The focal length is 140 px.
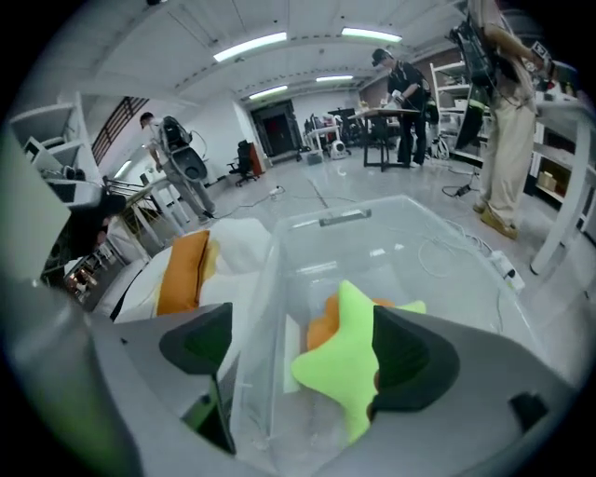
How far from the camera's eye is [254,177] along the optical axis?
11.516 feet

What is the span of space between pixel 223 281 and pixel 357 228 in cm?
48.9

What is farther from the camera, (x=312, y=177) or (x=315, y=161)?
(x=315, y=161)

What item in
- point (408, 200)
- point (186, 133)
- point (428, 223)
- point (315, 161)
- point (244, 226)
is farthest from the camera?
point (315, 161)

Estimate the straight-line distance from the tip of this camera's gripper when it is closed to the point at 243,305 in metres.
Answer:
0.262

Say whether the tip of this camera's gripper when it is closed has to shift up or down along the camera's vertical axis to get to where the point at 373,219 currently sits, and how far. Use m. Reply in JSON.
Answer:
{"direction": "up", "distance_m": 0.112}

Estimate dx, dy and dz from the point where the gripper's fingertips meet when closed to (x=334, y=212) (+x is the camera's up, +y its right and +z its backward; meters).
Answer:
(0.131, 0.111, -0.324)

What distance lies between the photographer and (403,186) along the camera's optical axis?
43.38 inches

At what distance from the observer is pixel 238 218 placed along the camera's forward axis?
4.714ft

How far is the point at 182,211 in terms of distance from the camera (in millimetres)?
2012

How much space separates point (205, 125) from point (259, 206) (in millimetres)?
4011

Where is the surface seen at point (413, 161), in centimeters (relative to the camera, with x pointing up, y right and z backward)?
(112.0, 163.6, -158.7)

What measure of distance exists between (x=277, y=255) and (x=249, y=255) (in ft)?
0.539

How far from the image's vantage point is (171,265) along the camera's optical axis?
1.345ft

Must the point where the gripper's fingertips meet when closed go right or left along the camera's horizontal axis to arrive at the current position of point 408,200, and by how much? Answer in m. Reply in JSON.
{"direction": "right", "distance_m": 0.330}

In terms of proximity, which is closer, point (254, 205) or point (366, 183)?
point (366, 183)

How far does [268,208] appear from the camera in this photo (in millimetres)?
1418

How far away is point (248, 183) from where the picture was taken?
3.283 metres

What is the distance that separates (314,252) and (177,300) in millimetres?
494

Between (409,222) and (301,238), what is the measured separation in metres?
0.347

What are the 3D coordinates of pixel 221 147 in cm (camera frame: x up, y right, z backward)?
(268.0, -238.8, -341.0)

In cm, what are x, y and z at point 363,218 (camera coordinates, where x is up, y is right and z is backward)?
(6.1, 19.6, -42.0)

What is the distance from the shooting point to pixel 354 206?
1.354ft

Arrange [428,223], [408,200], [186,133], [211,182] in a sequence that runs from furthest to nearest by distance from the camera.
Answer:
1. [211,182]
2. [186,133]
3. [408,200]
4. [428,223]

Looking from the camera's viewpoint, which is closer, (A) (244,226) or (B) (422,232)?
(B) (422,232)

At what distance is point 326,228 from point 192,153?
1.822 meters

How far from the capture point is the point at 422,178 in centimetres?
118.9
